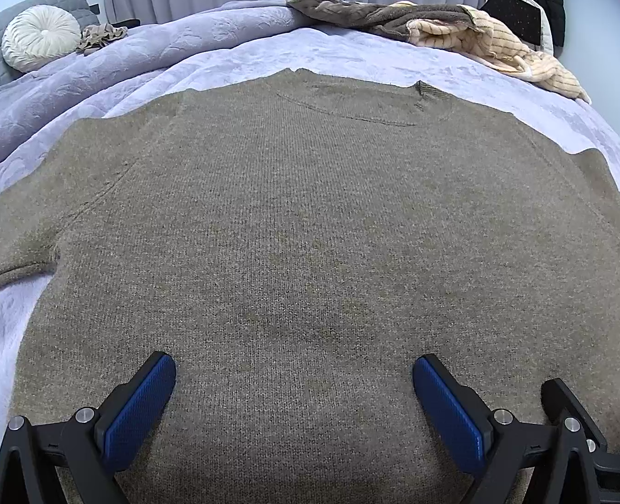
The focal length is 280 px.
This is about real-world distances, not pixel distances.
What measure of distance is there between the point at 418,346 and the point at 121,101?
36.7 centimetres

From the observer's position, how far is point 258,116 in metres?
0.193

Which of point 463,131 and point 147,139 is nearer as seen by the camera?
point 147,139

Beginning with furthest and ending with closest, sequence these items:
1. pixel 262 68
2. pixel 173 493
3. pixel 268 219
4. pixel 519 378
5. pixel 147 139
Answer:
pixel 262 68 → pixel 147 139 → pixel 268 219 → pixel 519 378 → pixel 173 493

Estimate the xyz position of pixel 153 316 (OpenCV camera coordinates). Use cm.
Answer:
(-6.2, 2.5, 9.9)

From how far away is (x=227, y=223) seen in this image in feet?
0.420

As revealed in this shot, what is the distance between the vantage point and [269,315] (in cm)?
10.1

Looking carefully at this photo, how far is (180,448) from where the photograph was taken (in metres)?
0.069

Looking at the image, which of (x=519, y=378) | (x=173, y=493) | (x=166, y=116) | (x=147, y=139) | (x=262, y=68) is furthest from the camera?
(x=262, y=68)

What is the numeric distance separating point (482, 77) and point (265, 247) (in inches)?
16.27

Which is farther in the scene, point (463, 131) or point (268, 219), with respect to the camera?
point (463, 131)

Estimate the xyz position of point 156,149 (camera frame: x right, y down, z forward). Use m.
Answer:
(-0.101, -0.071, 0.163)

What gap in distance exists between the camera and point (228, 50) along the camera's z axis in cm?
33.1

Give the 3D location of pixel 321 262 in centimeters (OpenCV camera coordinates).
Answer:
(0.5, 0.4, 11.7)

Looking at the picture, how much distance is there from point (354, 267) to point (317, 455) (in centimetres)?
7.3

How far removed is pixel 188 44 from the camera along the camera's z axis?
0.330 m

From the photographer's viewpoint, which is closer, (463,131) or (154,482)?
(154,482)

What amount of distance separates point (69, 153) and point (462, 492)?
0.304 metres

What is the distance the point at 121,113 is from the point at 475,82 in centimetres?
43.5

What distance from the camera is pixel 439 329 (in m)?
0.101

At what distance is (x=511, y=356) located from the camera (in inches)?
3.61

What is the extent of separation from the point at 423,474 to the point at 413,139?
0.198 metres

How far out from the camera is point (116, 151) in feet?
0.524
